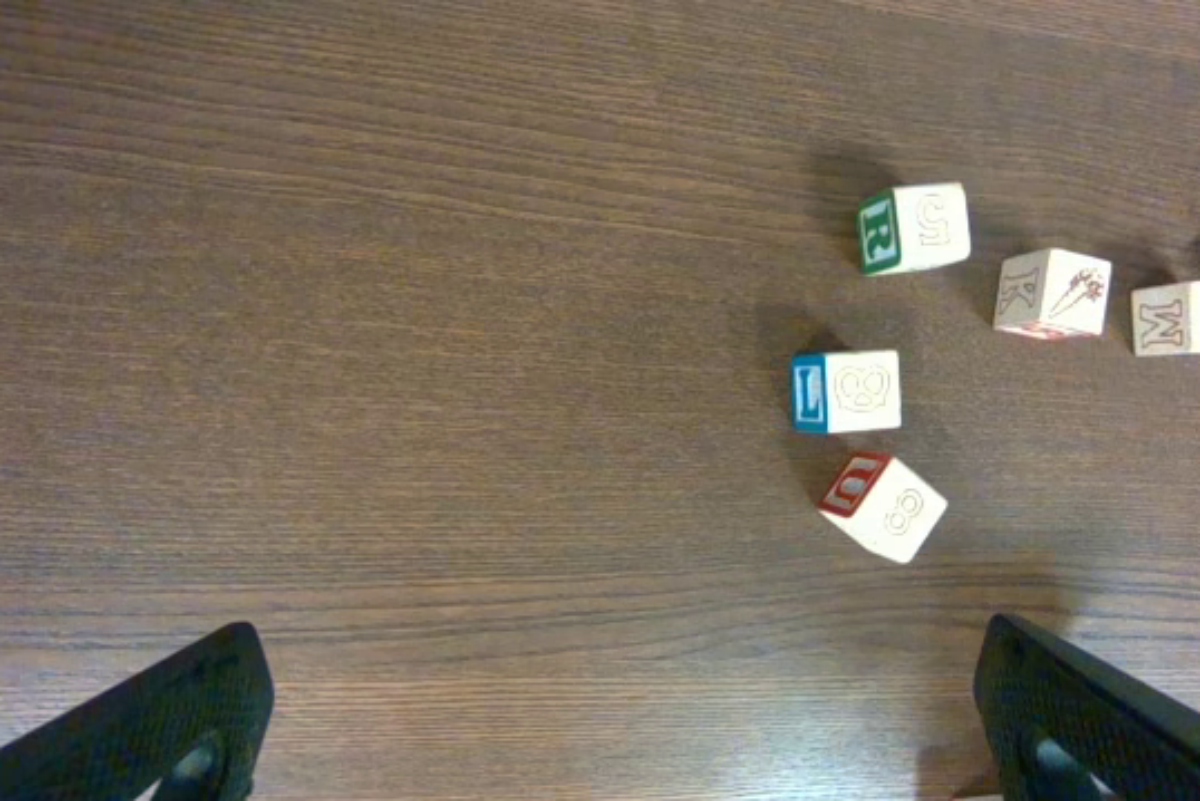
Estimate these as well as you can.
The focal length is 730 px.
I'd like to know the width of the block at <882, 503>. (Unit: metres) Return JSON.
Answer: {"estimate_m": 0.040}
